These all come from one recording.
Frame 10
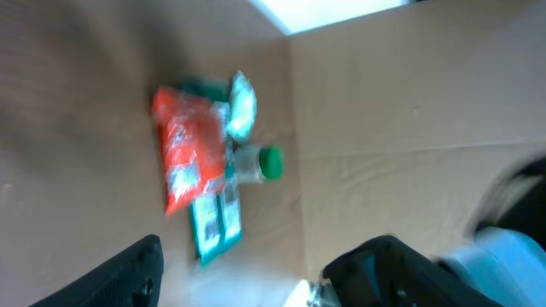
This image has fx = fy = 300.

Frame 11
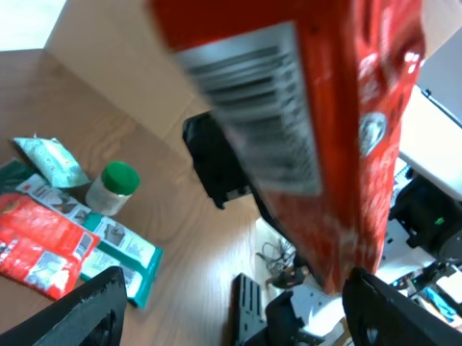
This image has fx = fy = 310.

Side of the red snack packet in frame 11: left.
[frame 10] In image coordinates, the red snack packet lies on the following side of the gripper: left.
